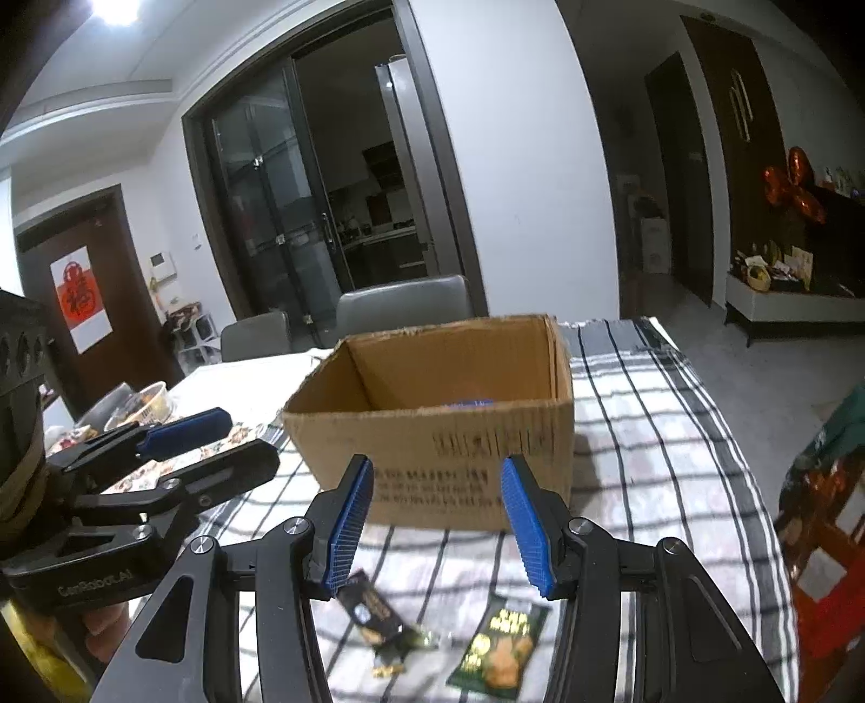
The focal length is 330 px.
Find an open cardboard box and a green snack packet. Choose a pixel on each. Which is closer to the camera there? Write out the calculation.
Open cardboard box: pixel (448, 449), depth ~ 22.8 cm
Green snack packet: pixel (499, 646), depth ~ 17.9 cm
Comparison: 17.9 < 22.8
Answer: green snack packet
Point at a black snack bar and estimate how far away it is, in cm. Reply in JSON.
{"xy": [373, 605], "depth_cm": 22.3}
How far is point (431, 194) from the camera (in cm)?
138.8
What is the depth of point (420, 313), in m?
0.76
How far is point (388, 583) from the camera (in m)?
0.26
